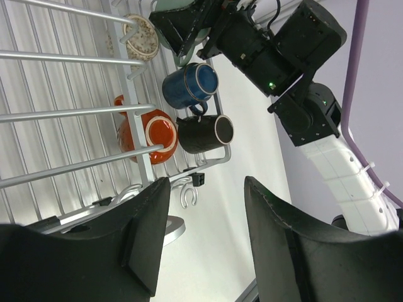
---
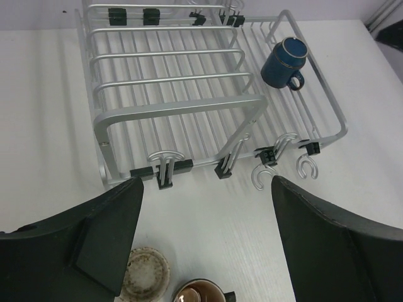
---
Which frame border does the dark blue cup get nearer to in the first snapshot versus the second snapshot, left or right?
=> Left.
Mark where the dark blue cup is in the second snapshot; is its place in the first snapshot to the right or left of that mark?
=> Left.
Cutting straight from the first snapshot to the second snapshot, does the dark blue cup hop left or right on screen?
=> Right.
